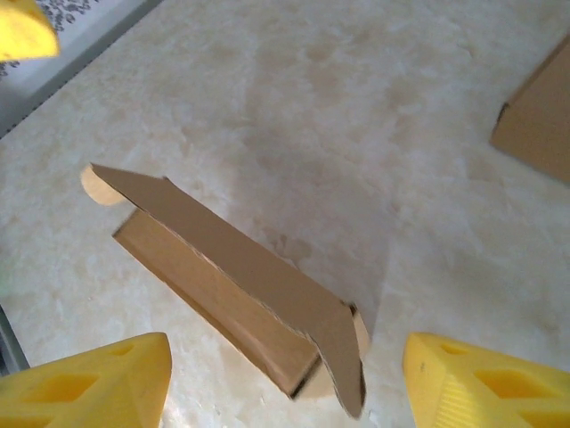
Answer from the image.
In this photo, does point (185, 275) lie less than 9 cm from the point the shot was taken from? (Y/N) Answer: N.
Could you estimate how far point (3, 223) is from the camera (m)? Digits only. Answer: 0.476
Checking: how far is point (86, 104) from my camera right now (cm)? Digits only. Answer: 54.5
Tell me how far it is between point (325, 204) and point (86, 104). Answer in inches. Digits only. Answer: 16.9
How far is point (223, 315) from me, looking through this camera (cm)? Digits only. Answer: 18.0
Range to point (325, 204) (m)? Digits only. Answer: 0.364
